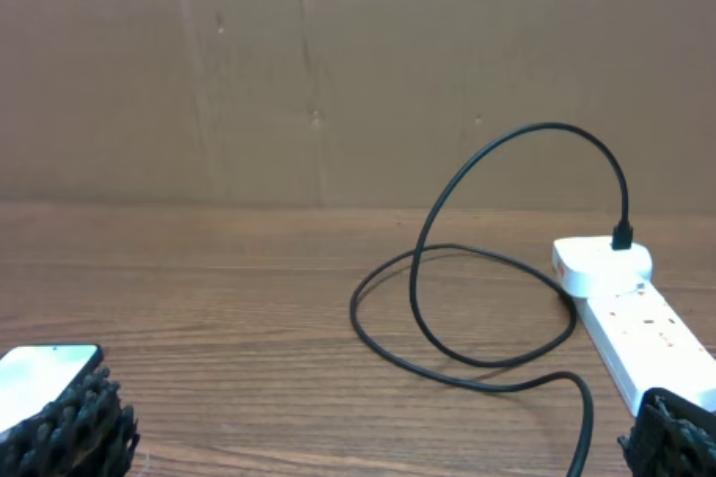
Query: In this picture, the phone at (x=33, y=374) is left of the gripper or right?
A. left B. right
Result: A.
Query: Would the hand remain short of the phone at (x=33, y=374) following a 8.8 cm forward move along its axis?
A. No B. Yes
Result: B.
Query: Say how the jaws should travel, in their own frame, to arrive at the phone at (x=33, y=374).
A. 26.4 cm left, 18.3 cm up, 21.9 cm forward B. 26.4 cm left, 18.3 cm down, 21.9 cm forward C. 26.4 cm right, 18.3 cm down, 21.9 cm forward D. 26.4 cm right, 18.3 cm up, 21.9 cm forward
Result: B.
